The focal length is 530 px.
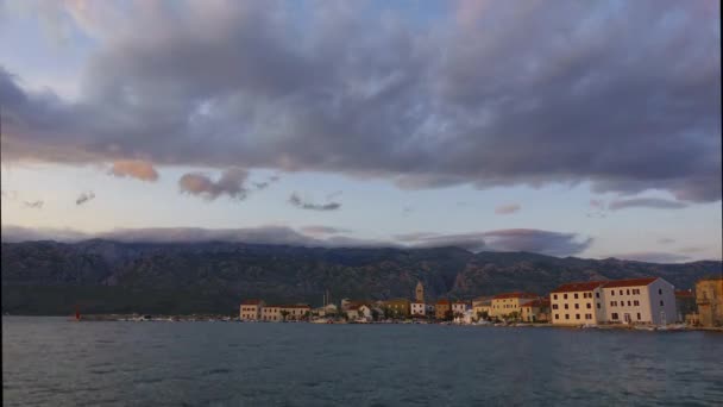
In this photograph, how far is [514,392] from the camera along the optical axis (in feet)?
143

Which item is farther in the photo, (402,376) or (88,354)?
(88,354)

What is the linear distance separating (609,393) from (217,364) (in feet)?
144

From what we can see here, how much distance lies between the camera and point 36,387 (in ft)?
153

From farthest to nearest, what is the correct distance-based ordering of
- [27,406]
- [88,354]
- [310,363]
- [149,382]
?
[88,354]
[310,363]
[149,382]
[27,406]

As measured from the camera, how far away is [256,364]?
64.1 m

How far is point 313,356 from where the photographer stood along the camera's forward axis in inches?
2965

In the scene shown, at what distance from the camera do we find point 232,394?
42.7m

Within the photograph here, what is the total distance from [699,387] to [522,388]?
14.7 metres

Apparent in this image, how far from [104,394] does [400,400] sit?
2403 cm

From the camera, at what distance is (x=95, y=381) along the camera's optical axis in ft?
164

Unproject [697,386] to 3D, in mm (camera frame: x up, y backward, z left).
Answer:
(-15530, -44844, -28581)

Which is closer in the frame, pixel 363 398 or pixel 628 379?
pixel 363 398

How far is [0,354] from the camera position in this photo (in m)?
6.57

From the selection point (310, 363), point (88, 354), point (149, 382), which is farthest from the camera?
point (88, 354)

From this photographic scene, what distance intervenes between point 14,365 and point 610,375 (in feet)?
220

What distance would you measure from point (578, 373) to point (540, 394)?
1414 centimetres

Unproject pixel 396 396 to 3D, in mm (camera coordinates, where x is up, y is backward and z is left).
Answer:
(-15432, -42094, -2802)

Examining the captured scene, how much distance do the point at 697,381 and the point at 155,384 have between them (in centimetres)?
4867

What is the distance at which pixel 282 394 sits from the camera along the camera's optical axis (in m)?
42.8

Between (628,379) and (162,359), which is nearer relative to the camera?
(628,379)

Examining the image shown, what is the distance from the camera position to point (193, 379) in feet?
169

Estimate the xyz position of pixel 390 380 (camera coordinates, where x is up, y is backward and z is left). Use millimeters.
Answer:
(-17034, -50844, -2810)
